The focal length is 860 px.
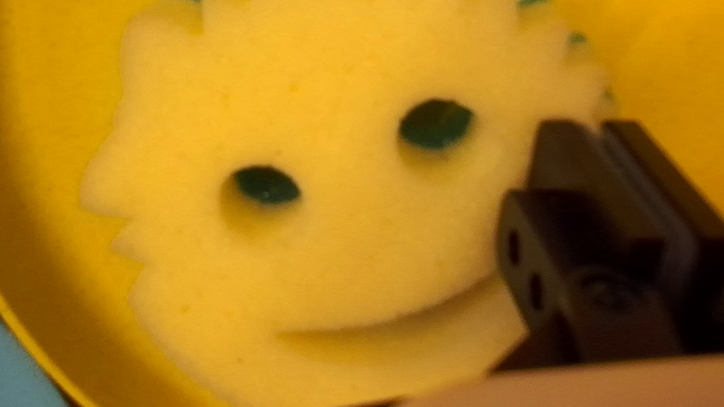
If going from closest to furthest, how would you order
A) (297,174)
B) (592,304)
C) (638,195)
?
(592,304), (638,195), (297,174)

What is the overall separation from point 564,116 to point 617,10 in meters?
0.056

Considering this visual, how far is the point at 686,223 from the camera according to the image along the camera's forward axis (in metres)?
0.127

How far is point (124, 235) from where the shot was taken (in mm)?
161

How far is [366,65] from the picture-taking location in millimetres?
153

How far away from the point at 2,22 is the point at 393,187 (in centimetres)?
8.9

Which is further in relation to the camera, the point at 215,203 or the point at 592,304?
the point at 215,203

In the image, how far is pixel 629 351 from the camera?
106 millimetres

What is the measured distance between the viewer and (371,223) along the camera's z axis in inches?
6.43

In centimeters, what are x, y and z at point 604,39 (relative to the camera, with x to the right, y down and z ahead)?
(5.4, -3.8, 20.6)

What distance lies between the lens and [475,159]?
16.2cm

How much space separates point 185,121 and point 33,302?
0.064m

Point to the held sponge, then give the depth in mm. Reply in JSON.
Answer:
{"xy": [345, 220], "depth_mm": 163}

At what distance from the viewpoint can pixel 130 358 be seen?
0.206 metres

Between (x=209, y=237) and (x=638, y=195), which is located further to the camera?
(x=209, y=237)

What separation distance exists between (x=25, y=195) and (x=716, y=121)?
16.5 cm

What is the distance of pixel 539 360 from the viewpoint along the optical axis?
0.110 m

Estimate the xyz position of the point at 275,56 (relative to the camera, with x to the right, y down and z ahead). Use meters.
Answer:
(-0.015, -0.026, 0.151)
